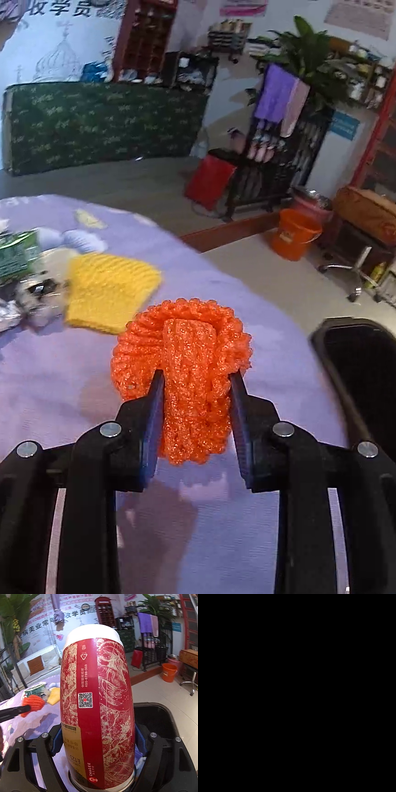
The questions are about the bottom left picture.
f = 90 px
Of the tall red paper cup at (97, 700) and the surface at (146, 643), the one with the larger depth is the surface at (146, 643).
From where the picture was taken, the black trash bin at (160, 715) is about 28.1 centimetres away.
The distance from the camera to the surface at (98, 707) is 7.0 centimetres.
The camera is separated from the surface at (75, 648) by 8.1 centimetres.
The distance from the camera to the surface at (73, 718) is 7.2 centimetres.
The distance between the lens and the surface at (137, 653) is 148.7 centimetres.
The distance from the black trash bin at (160, 715) to the surface at (98, 707) is 31.5 centimetres.
